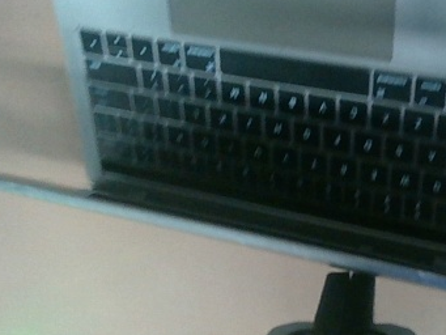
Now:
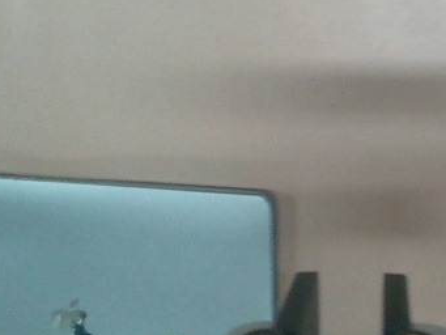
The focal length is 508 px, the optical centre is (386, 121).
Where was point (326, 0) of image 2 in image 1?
out of view
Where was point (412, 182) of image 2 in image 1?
out of view
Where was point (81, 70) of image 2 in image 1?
out of view
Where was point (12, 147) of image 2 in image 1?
out of view
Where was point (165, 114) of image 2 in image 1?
out of view
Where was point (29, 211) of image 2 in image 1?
out of view
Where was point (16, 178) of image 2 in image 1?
out of view
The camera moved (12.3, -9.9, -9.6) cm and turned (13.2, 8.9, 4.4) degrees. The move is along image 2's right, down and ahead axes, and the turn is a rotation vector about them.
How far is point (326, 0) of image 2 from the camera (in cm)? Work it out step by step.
In image 1: out of view, so can't triangulate
Estimated depth ~ 32.2 cm
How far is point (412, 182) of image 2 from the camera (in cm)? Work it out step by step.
In image 1: out of view, so can't triangulate
Estimated depth ~ 33.8 cm
